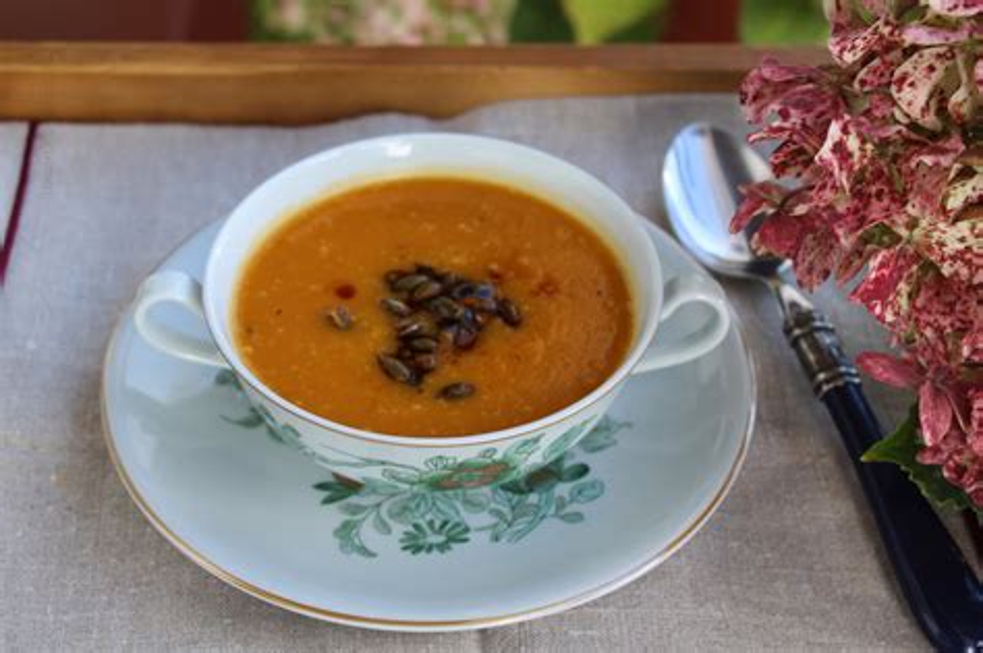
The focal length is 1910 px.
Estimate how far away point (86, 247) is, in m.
0.58
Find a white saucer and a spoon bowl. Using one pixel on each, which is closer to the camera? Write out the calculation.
White saucer: at (422, 529), depth ≈ 48.3 cm
Spoon bowl: at (714, 200), depth ≈ 59.6 cm
Comparison: 48.3 < 59.6
Answer: white saucer
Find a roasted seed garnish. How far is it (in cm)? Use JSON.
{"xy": [438, 320], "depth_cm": 49.1}
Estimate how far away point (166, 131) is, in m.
0.62
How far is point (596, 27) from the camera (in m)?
0.77
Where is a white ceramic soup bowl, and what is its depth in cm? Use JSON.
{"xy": [405, 446], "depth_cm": 45.7}
